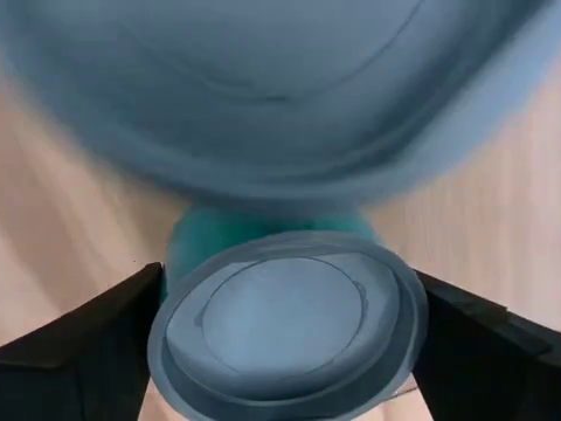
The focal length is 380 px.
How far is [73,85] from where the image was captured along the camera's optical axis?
0.470ft

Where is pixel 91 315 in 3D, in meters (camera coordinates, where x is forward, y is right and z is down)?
(0.069, -0.036, 0.020)

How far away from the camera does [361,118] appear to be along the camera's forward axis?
0.16 meters

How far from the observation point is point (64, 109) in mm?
146

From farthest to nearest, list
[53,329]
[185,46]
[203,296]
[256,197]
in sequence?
[256,197] → [185,46] → [203,296] → [53,329]

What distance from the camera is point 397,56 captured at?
0.15 meters

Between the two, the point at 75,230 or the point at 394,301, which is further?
the point at 75,230

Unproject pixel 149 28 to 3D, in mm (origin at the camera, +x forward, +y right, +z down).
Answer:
(140, -50, -69)

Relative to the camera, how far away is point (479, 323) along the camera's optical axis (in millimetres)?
72

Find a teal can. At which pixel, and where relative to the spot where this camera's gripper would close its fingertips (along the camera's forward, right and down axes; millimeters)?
[285,322], offset (-18, 0, 8)

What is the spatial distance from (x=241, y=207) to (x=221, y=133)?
32mm

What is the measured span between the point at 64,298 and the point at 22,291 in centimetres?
1.8

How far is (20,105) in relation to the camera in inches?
5.61

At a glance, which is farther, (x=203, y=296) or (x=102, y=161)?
(x=102, y=161)

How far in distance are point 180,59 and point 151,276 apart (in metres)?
0.09

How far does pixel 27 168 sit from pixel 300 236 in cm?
13.1

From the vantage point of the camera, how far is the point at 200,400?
0.293ft

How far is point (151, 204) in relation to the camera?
0.532ft
